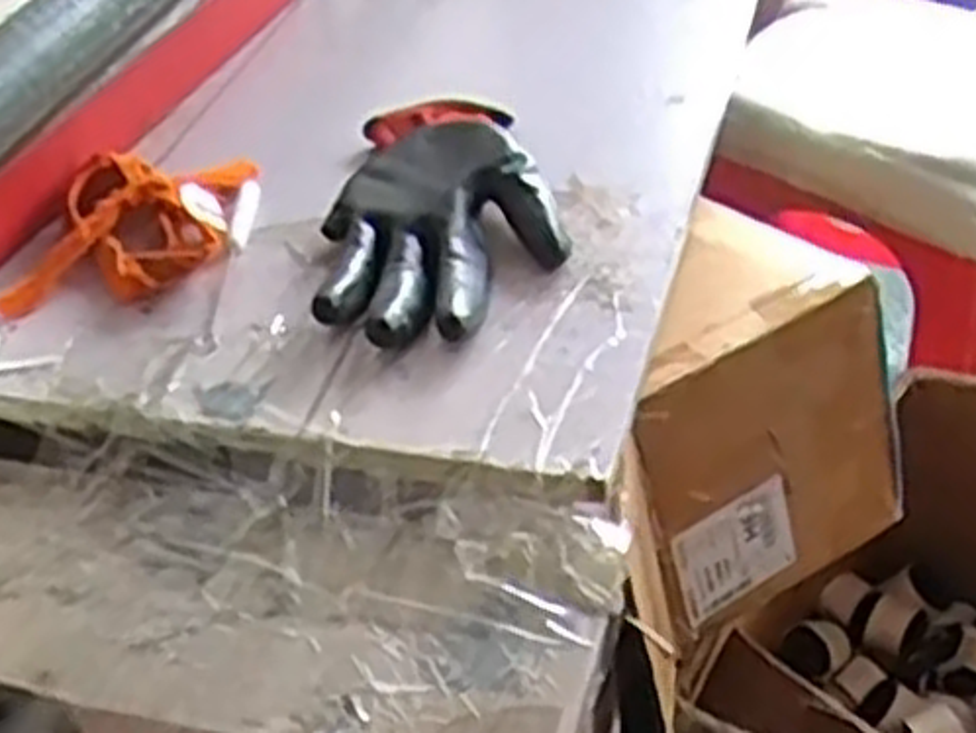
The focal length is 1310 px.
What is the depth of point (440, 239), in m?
0.658
